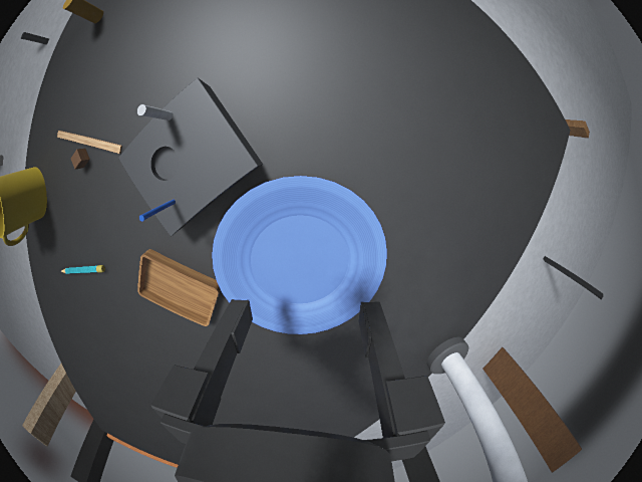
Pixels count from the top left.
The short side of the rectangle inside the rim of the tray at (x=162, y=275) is 6.2 cm.
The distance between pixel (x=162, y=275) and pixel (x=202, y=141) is 18.6 cm.
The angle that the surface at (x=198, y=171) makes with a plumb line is 90 degrees.
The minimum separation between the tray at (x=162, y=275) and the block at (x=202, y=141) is 5.1 cm.
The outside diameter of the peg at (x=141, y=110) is 0.9 cm.
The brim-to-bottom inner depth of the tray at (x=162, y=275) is 1.4 cm.
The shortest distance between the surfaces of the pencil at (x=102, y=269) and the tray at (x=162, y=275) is 7.5 cm.
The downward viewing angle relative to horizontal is 68 degrees.
